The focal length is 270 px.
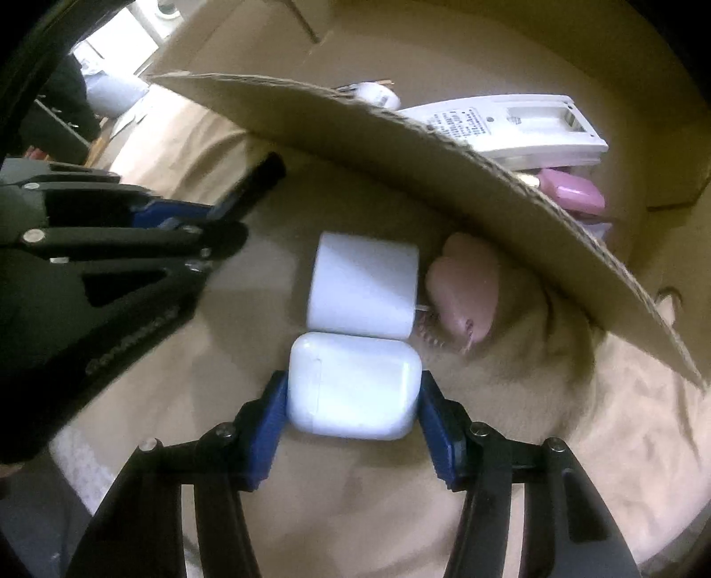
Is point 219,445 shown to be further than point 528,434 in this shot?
No

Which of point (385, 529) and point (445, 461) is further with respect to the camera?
point (385, 529)

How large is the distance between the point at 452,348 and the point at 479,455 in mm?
61

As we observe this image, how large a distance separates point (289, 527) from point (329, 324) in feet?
0.379

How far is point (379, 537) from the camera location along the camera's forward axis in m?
0.107

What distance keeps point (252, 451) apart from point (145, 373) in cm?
11.7

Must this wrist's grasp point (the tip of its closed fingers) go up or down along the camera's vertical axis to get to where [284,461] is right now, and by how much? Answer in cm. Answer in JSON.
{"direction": "down", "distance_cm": 4.0}

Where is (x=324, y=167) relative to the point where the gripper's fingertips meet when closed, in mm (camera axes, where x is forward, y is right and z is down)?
(11, -18, -117)

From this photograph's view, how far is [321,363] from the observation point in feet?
0.336

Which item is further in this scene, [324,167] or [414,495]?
[324,167]

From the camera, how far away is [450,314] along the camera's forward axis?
0.373 feet

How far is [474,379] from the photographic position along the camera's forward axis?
0.118 m

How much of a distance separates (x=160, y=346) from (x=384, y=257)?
0.447 ft

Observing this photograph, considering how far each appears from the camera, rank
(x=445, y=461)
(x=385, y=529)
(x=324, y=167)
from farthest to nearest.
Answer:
1. (x=324, y=167)
2. (x=385, y=529)
3. (x=445, y=461)

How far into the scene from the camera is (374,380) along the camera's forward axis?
4.00 inches

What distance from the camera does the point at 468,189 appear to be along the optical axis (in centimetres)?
7.0

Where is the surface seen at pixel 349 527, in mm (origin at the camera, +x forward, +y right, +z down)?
(110, -2, 115)

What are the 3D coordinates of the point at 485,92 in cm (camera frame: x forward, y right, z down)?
(11.7, 8.3, -13.6)

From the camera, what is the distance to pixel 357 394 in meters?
0.101

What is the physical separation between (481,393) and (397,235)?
8.7 centimetres

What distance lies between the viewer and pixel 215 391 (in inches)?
4.96

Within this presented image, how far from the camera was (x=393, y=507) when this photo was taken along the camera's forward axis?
11.0 cm

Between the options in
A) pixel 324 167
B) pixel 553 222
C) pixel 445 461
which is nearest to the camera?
pixel 553 222

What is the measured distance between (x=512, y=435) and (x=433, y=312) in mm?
77

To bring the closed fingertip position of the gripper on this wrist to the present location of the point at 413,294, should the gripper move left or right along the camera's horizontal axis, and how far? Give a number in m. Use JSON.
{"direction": "right", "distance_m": 0.023}

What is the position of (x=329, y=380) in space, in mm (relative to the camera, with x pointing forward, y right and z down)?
(102, -9, 27)

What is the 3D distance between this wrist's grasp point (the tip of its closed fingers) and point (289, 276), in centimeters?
6.2
